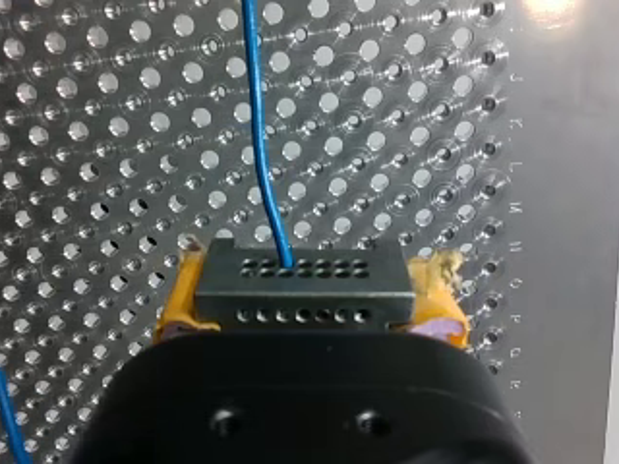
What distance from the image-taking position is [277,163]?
278 mm

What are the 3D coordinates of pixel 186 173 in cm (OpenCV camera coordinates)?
(-6.0, -2.9, 28.2)

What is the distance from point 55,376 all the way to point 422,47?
26.4cm

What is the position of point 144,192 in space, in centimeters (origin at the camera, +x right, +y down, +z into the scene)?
(-8.2, -2.0, 28.7)

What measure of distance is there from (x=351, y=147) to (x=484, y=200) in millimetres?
69

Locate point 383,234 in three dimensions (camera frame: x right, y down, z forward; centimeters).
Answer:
(3.7, 0.1, 28.9)

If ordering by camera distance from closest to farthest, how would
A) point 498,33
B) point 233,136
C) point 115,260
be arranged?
point 498,33 < point 233,136 < point 115,260

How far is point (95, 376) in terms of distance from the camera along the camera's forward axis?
32.7cm

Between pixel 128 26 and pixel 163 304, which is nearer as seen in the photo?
pixel 128 26

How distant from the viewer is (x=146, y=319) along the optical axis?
31.2cm

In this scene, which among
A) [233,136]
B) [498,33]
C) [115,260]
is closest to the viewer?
[498,33]

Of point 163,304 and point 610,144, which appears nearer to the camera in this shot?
point 610,144

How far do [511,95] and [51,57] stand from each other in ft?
0.688

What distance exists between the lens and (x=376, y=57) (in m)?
0.258

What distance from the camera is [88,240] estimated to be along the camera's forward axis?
29.7 cm

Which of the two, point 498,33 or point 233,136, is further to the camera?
point 233,136

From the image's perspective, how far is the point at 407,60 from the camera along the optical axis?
259 millimetres

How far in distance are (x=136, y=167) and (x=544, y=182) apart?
0.195m

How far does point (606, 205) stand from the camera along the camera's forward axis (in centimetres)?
27.7

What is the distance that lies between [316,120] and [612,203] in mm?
145

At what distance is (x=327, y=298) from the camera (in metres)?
0.112

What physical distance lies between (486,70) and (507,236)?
0.080 meters

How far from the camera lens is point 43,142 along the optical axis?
280 millimetres
